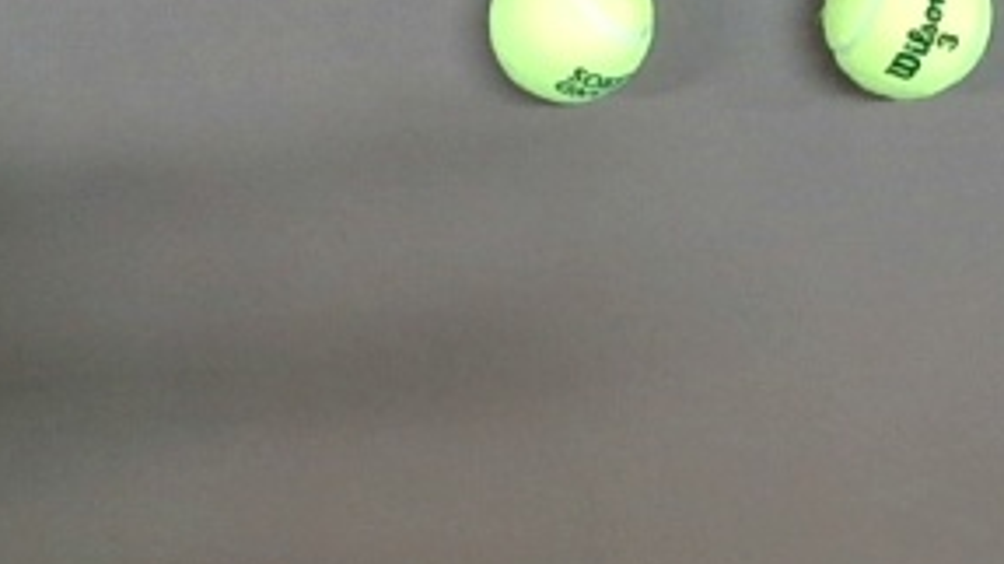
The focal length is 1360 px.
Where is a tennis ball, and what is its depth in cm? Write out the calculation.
Location: (568, 15)
Endpoints: (491, 21), (652, 21)
Apparent size = 652 - 491 = 161 px
Physical size ~ 6.5 cm
Depth = focal length * physical size / apparent size = 1360 * 6.5 / 161 = 54.9 cm
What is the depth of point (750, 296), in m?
0.613
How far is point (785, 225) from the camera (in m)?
0.607
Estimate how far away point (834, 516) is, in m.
0.631
